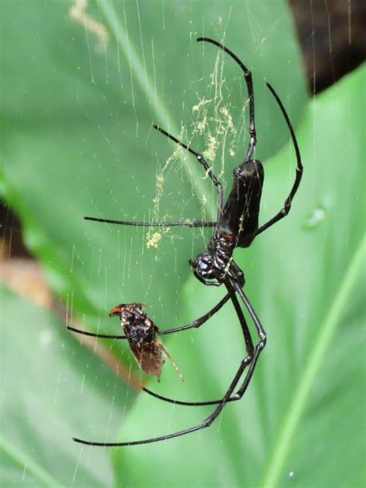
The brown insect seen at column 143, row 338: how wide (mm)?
Around 9mm.
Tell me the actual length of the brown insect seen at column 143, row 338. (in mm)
Around 27mm.
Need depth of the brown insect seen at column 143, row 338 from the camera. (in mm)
Around 247mm.
